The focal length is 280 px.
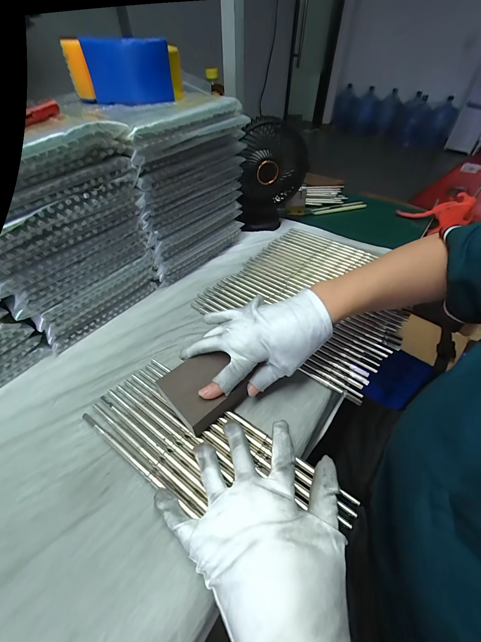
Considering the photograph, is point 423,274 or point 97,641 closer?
point 97,641

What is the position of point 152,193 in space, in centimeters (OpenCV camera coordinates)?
(-11.3, -16.3, 35.3)

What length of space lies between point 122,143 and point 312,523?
1.349ft

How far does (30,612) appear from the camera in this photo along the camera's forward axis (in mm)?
201

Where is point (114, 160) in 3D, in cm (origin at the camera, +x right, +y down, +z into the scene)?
(-14.3, -18.2, 31.4)

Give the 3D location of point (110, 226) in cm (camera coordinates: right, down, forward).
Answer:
(-16.4, -11.9, 34.7)

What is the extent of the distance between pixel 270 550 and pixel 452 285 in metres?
0.289

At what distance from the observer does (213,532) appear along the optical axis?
20.9 centimetres

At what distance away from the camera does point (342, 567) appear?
0.623 ft

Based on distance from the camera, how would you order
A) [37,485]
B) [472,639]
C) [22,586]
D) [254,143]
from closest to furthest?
[472,639] < [22,586] < [37,485] < [254,143]

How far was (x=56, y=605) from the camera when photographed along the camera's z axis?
0.665 ft

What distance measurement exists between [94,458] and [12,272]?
213 mm

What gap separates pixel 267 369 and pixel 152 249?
255mm

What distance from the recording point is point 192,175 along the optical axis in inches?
15.26

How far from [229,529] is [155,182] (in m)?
0.372

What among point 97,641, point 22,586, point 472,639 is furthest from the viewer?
point 22,586

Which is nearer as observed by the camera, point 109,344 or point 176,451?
point 176,451

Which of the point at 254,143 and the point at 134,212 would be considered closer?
the point at 134,212

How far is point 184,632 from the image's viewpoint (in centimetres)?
19.3

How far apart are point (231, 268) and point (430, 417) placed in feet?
1.173

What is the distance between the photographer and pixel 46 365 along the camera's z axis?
355 mm

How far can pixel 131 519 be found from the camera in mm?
239

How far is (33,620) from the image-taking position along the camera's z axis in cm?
19.8
